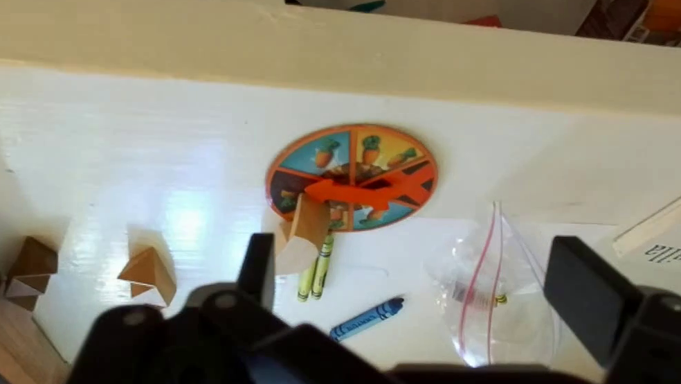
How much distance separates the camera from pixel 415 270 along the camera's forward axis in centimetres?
38.1

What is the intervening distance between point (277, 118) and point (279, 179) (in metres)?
0.044

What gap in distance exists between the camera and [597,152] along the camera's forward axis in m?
0.286

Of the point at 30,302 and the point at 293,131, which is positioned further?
the point at 30,302

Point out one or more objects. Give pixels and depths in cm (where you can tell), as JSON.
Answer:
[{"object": "blue crayon", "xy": [367, 318], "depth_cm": 43.2}, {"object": "clear plastic zip bag", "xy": [520, 324]}, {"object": "slim yellow-green crayon", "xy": [307, 283], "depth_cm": 36.5}, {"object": "brown block", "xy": [309, 225], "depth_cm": 28.3}]

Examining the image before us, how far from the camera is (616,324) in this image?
12.8 centimetres

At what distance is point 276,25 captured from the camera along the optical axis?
247 mm

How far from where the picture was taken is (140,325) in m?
0.102

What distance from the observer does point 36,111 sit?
222mm

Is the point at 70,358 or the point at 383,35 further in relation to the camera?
the point at 70,358

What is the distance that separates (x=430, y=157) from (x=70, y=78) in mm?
175

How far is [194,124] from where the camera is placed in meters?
0.238

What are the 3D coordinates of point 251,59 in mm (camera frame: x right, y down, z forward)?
(-41, -60, 230)

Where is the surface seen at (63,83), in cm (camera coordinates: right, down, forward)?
(-11.8, -4.6, 21.1)

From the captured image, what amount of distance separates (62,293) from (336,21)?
0.276m

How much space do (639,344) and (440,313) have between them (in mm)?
358

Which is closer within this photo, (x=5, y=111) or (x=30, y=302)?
(x=5, y=111)

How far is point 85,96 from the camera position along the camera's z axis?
218 mm
